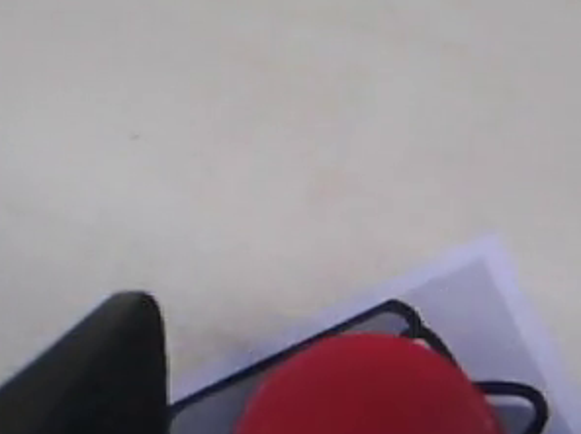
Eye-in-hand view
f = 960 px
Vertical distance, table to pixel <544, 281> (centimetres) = 0
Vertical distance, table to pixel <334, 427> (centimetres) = 6
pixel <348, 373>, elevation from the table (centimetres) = 6
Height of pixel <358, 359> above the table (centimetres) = 5
